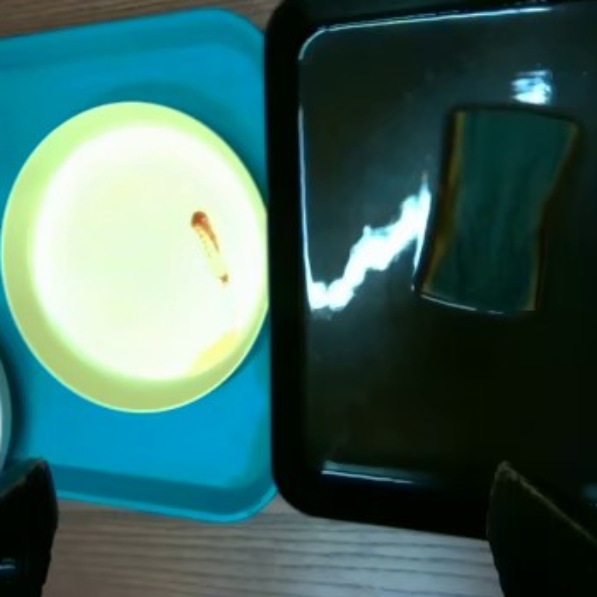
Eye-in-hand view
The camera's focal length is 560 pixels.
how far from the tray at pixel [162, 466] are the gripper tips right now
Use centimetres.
roughly 28.9 cm
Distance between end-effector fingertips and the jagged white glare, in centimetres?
It's 22.5 cm.
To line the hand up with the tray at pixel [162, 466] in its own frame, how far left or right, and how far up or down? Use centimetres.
The gripper should go 7.2 cm to the left and 18.6 cm down.
